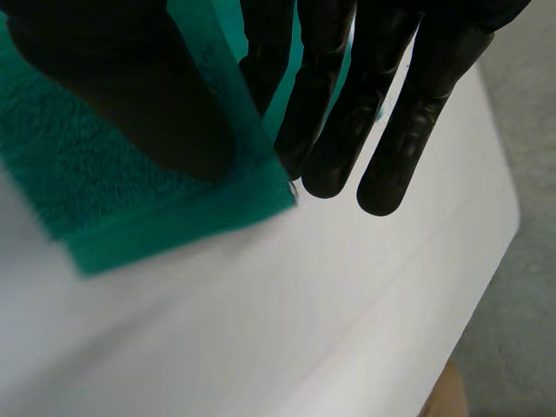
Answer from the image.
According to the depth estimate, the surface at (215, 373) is 19.8 cm from the camera.
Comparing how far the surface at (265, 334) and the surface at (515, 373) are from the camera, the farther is the surface at (515, 373).
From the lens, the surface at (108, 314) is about 16.5 cm away.
